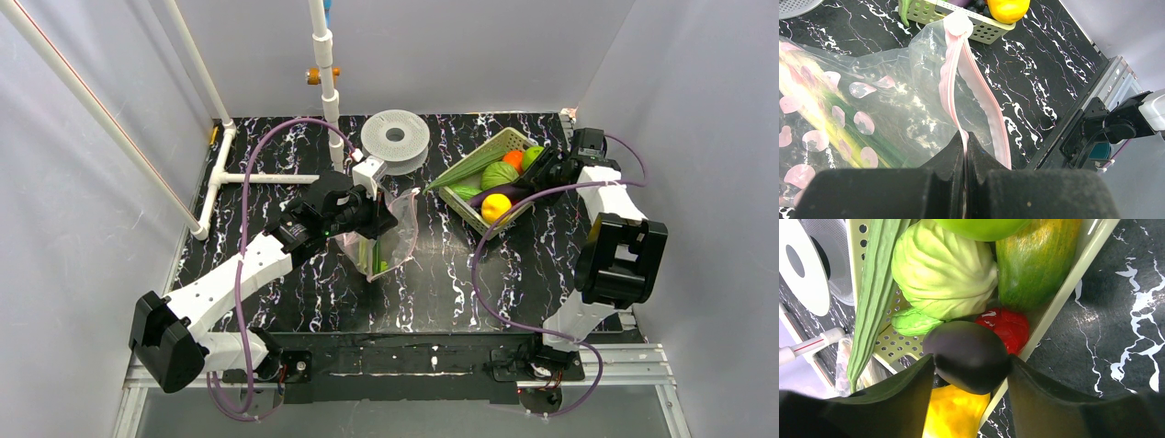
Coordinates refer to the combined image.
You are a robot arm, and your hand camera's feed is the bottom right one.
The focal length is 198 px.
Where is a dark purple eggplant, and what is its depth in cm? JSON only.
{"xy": [965, 347], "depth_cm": 12.6}
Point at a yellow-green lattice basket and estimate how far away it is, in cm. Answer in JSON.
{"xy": [1063, 297], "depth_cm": 11.1}
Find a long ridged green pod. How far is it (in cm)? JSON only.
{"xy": [877, 292], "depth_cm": 22.0}
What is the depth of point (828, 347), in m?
0.641
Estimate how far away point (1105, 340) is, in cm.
18.6
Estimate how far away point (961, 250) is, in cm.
14.9
